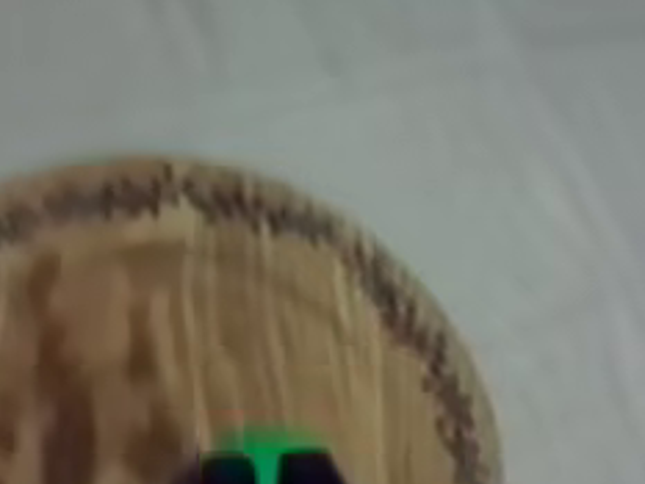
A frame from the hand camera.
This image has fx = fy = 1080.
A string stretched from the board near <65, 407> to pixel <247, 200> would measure 15.4 centimeters.
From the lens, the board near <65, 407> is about 50.4 centimeters away.
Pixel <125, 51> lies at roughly 60.5 centimeters from the camera.
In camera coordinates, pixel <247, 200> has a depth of 58.2 centimeters.
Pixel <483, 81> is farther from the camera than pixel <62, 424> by 17.0 centimeters.
